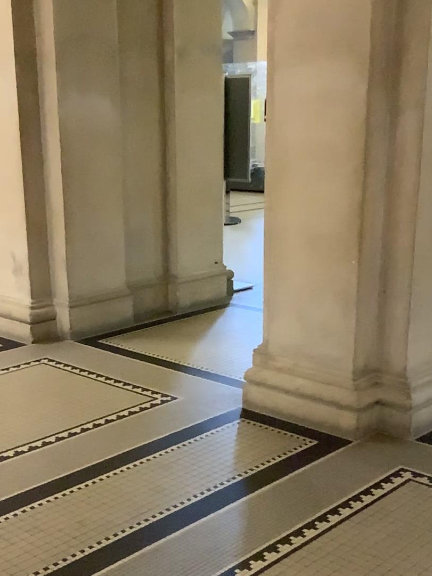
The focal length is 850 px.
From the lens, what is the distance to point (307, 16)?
12.9 ft

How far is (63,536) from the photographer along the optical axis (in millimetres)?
3107

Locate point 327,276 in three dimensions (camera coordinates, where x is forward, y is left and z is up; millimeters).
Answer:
(4157, -542, 52)

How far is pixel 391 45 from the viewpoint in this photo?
12.9 feet

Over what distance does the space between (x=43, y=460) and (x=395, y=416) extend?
5.57 ft

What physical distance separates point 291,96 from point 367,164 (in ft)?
1.62

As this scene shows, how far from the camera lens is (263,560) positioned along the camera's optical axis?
9.65ft

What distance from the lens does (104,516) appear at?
3278 millimetres

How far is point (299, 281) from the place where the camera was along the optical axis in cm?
425

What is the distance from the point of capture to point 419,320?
13.8 ft

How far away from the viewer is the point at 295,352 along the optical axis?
432cm

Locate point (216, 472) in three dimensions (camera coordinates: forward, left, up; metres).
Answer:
(3.70, 0.00, -0.81)

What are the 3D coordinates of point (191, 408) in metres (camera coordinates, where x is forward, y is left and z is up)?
(4.50, 0.13, -0.64)

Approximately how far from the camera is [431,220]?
4.21m
